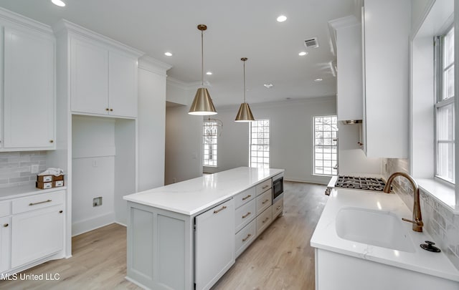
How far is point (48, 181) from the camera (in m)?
2.461
